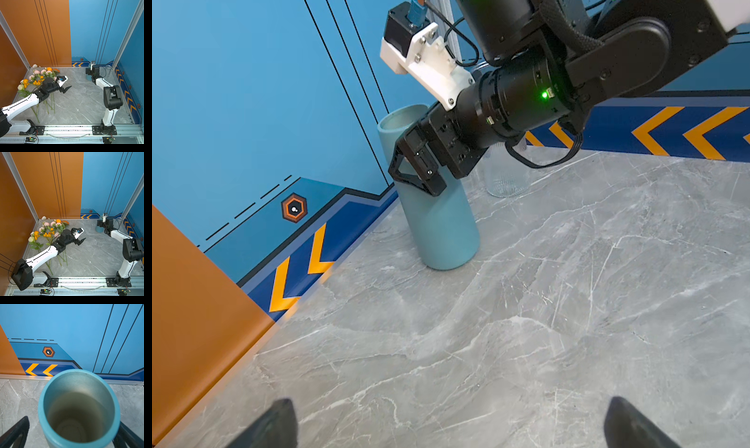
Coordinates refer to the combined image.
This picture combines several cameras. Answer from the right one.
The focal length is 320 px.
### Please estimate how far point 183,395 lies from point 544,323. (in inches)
20.4 inches

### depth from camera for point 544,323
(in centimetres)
38.4 centimetres

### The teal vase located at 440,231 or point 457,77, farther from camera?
the teal vase located at 440,231

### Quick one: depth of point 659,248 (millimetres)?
418 millimetres

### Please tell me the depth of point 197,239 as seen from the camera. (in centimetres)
43.2 centimetres

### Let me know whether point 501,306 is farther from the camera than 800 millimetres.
no

